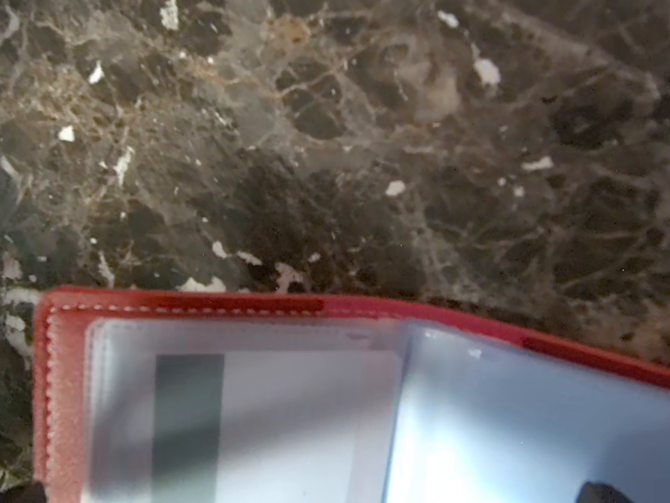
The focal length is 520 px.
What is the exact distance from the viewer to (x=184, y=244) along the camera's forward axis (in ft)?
0.461

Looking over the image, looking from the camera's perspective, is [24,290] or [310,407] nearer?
[310,407]

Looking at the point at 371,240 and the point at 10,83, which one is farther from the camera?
the point at 10,83

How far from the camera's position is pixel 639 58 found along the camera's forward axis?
9.6 cm

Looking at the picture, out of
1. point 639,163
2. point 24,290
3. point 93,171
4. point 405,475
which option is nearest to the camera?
point 639,163

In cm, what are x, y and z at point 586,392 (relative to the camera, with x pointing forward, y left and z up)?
(10.7, -4.9, -2.5)

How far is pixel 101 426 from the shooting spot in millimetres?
96

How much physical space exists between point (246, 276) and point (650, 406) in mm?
90

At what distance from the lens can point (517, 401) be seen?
11.3cm

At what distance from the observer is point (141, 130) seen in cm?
13.8

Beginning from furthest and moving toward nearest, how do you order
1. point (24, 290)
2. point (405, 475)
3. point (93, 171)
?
point (24, 290)
point (93, 171)
point (405, 475)

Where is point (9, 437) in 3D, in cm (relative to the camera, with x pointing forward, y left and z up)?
(18.6, 11.7, -6.2)

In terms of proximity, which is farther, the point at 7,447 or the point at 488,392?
the point at 7,447

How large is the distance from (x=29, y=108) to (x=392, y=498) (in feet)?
0.472

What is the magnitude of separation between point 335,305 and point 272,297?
0.052 ft

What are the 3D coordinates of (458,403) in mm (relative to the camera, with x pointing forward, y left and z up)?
(115, -25, -29)

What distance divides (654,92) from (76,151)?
144mm

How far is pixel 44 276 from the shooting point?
0.537ft

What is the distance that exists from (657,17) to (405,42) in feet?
0.147

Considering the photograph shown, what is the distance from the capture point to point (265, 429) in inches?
4.14

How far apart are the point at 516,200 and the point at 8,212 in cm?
15.5

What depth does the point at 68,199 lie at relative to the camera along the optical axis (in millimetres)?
153

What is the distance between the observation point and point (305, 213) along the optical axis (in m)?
0.126
